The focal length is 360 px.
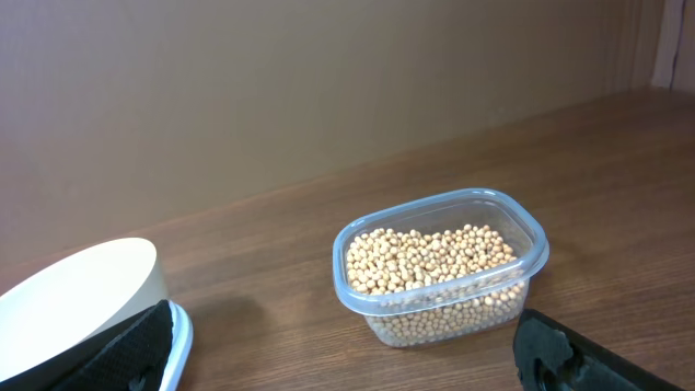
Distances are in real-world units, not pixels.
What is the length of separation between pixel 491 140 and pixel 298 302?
404 mm

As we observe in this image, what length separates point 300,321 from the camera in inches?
13.56

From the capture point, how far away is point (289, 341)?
32.8 centimetres

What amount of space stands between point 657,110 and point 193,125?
27.75 inches

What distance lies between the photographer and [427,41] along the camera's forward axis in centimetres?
53.7

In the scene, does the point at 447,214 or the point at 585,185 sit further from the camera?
the point at 585,185

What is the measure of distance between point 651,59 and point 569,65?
13.8 centimetres

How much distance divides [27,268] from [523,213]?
0.802 m

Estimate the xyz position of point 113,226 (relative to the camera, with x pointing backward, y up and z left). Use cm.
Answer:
(-64.6, -5.7, 43.2)

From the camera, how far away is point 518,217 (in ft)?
0.933

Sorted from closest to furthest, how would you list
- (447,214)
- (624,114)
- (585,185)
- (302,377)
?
(302,377) < (447,214) < (585,185) < (624,114)

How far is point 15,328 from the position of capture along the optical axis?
0.319 m

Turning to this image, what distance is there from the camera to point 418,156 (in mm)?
598

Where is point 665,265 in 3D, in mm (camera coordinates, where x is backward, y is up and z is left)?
(-290, -57, -261)

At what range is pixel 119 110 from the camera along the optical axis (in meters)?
0.549

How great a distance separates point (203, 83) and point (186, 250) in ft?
0.835

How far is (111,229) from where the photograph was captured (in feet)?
2.128

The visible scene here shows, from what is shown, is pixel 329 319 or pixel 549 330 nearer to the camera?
pixel 549 330

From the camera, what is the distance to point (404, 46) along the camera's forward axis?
538 mm

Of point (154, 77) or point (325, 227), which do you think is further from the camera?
point (154, 77)

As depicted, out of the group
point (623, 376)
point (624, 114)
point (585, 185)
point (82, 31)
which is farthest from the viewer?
point (624, 114)

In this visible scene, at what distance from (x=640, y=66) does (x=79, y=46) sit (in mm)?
874

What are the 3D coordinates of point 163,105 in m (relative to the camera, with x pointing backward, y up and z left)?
(-0.551, 0.141, 0.289)
